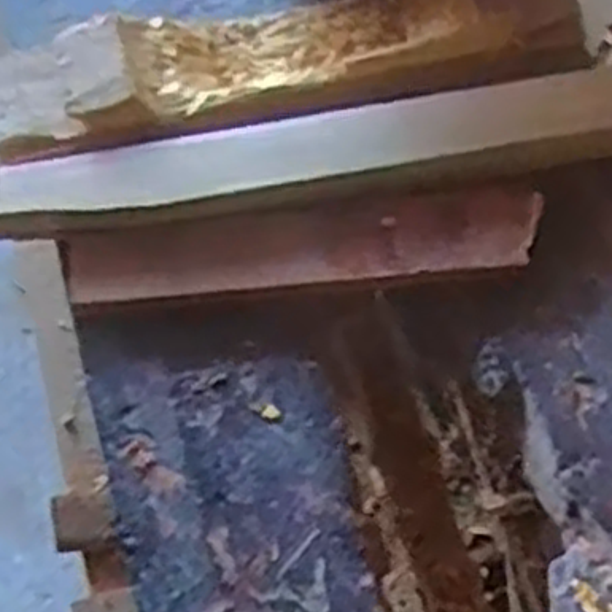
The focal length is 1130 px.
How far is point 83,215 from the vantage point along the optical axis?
28.15 inches

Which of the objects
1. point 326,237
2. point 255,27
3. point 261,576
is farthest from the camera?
point 255,27

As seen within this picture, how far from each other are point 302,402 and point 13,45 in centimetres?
31.0

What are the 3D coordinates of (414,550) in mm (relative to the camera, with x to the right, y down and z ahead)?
(79, 179, 825)

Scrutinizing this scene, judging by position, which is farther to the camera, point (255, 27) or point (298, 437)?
point (255, 27)

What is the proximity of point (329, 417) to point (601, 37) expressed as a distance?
67.5cm

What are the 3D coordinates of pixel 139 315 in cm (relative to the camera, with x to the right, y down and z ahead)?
(-10.3, 0.6, 69.6)

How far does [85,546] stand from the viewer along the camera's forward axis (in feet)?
2.287

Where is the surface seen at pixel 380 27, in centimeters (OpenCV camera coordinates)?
(5.3, -19.8, 79.7)

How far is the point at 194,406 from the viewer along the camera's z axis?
26.41 inches

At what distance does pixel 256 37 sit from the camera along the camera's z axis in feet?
2.612

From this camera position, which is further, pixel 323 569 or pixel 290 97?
pixel 290 97

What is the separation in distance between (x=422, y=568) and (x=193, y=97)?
373mm

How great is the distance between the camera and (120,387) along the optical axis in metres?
0.680

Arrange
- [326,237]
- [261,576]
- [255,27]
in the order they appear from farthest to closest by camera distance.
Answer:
1. [255,27]
2. [326,237]
3. [261,576]

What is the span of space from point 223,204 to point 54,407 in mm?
181

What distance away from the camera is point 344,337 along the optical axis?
80.4 centimetres

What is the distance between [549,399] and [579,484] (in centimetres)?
5.4

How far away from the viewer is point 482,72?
2.494 ft

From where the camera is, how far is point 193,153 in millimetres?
723

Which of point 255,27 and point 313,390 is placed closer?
point 313,390

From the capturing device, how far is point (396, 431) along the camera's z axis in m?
0.842

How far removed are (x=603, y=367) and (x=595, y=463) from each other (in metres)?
0.061
